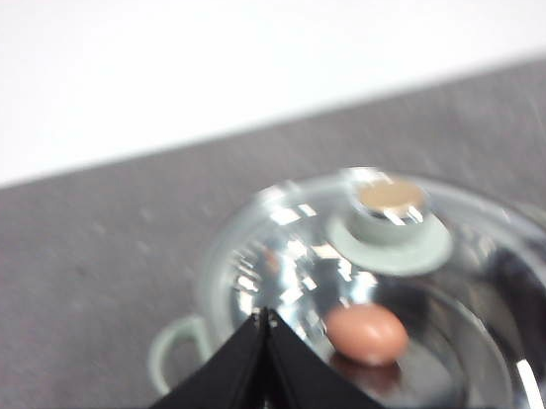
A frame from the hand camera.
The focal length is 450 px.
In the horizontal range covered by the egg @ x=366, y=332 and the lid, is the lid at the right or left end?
right
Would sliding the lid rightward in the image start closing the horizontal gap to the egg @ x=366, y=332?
no
